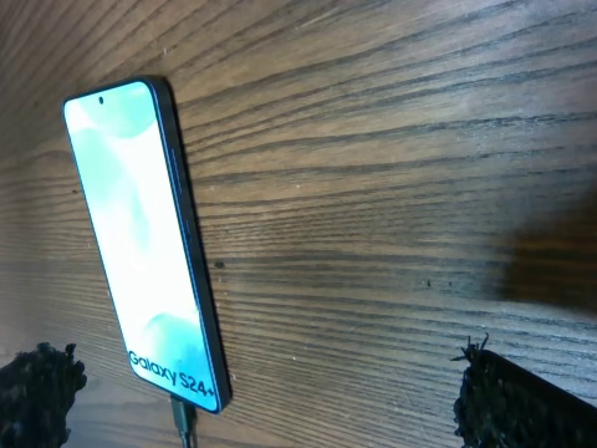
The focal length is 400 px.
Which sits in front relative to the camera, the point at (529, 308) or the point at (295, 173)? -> the point at (529, 308)
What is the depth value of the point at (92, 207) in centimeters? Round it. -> approx. 20 cm
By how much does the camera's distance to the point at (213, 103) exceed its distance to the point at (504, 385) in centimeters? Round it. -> approx. 7 cm
